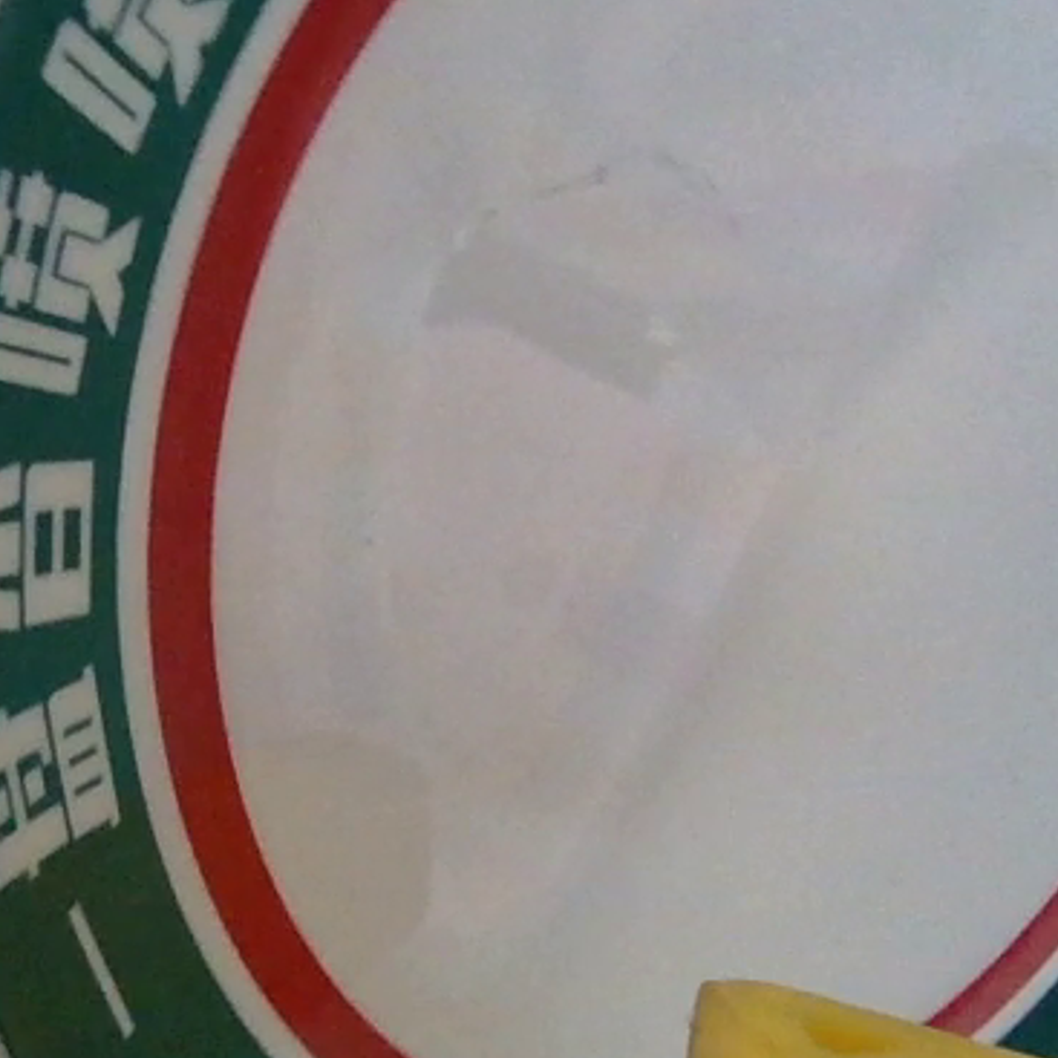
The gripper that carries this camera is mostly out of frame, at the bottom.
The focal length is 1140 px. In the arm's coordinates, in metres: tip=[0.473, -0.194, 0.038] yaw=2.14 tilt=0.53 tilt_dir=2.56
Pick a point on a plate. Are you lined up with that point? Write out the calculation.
Plate: pixel (580, 465)
Where the gripper would land: (328, 997)
Error right in the picture ≈ 0.026 m
Error up in the picture ≈ 0.045 m
Picture right, in the arm's axes = (cos(yaw), sin(yaw)) = (cos(2.14), sin(2.14)) = (-0.539, 0.842)
Picture up, in the arm's axes = (-sin(yaw), cos(yaw)) = (-0.842, -0.539)
Move = error right · picture right + error up · picture up = 0.026 · (-0.539, 0.842) + 0.045 · (-0.842, -0.539) = (-0.052, -0.002) m
New position = tip + move = (0.473, -0.194) + (-0.052, -0.002) = (0.421, -0.196) m
Length of the move = √((-0.052)² + (-0.002)²) = 0.052 m
Lined up (within 0.02 m)? 0.052 ≥ 0.02, so no
